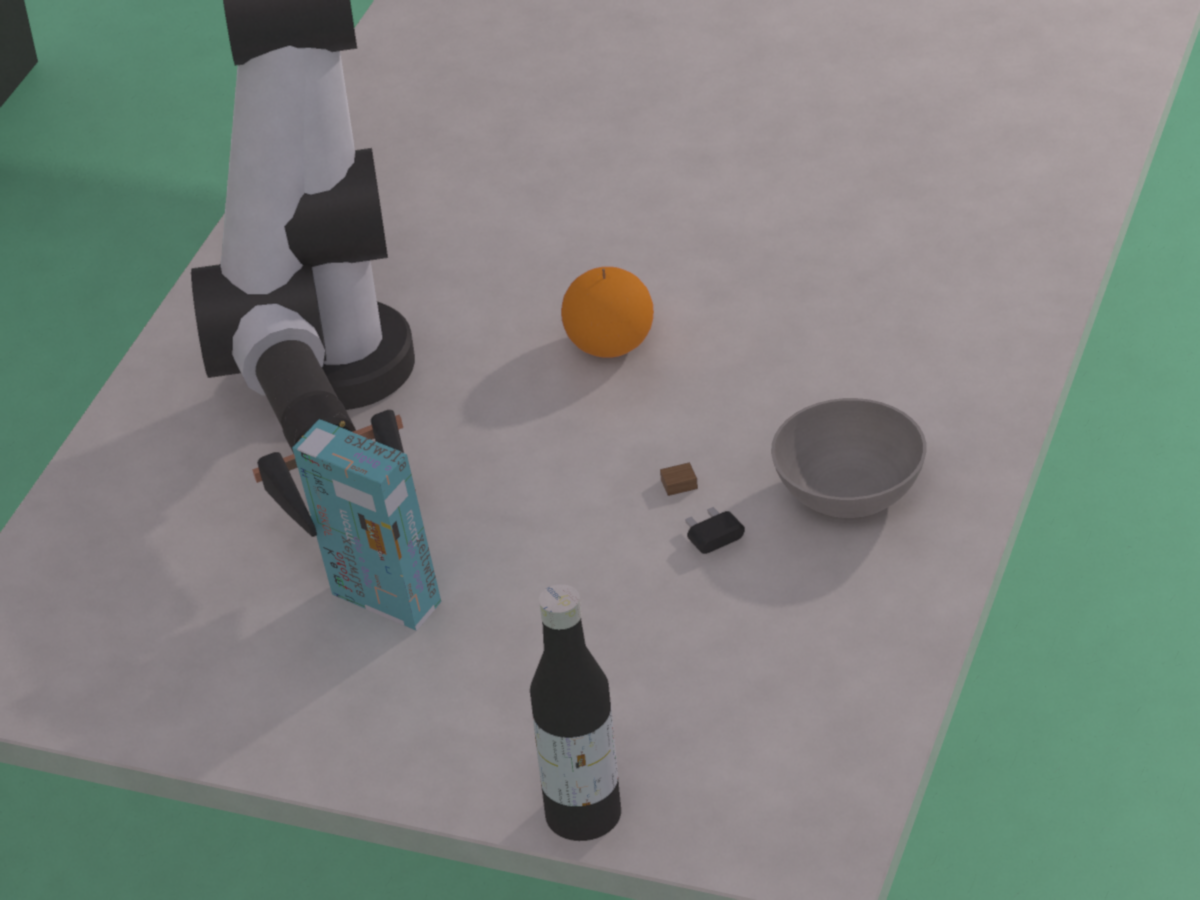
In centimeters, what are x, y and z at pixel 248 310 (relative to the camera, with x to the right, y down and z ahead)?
(-30.6, -12.1, 276.3)

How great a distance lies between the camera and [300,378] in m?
2.71

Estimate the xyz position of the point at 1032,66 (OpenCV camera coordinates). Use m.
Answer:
(0.436, -0.387, 3.201)

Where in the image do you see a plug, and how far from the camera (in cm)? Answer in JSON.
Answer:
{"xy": [714, 531], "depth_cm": 268.5}

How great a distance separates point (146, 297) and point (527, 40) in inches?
49.14

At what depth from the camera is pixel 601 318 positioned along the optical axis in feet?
9.34

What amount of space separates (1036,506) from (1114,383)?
0.26m

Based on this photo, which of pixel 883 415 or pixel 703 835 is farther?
pixel 883 415

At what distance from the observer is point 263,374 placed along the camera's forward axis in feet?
8.97

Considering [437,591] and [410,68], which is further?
[410,68]

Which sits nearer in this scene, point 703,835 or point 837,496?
point 703,835

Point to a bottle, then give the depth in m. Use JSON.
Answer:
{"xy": [573, 725], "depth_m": 2.371}

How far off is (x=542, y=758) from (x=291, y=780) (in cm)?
23.3

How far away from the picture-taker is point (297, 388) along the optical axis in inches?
106.27

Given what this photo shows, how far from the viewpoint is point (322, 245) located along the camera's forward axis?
2762 millimetres

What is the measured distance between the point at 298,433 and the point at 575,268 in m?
0.43

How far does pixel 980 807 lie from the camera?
140.72 inches

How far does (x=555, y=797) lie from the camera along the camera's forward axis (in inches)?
95.68

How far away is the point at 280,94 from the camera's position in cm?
270.4
